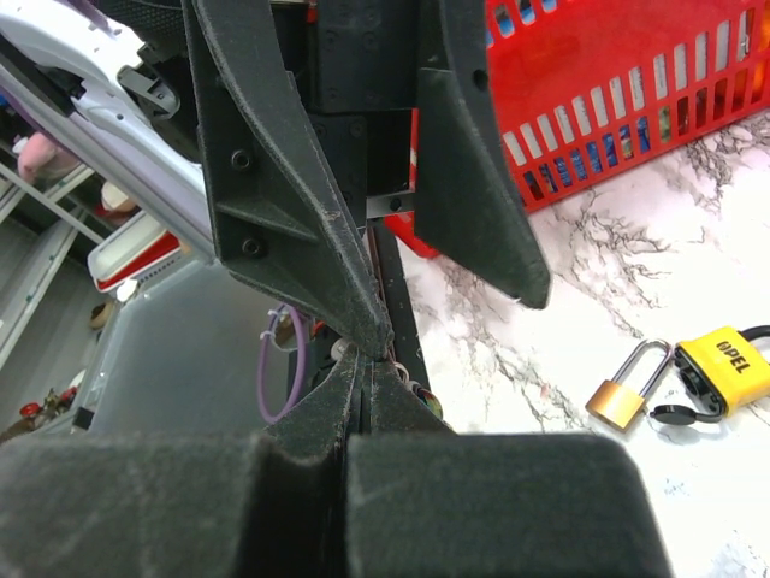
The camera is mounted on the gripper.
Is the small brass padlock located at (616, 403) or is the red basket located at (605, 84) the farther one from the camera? the red basket
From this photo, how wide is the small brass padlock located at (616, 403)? 0.025 meters
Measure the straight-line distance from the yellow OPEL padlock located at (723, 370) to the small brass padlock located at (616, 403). 0.066 meters
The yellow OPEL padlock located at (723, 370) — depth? 0.282 meters
